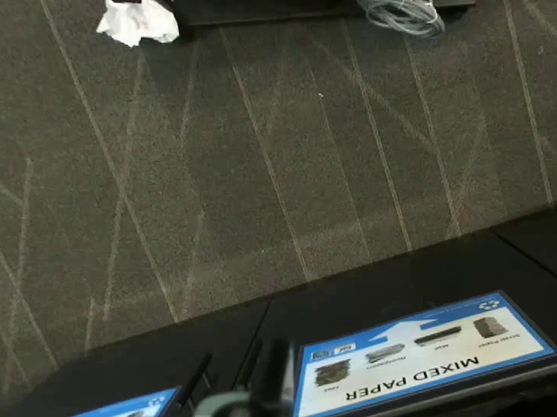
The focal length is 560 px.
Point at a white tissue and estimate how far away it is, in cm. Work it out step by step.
Location: (132, 21)
Endpoints: (99, 23), (176, 23)
Size in the image = 176 - 99 = 77 px
Real size: about 14.0 cm
Distance = focal length * real size / size in the image = 560 * 14.0 / 77 = 101.8 cm
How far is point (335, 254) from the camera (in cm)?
121.5
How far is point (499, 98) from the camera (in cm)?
112.2
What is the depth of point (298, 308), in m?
1.02
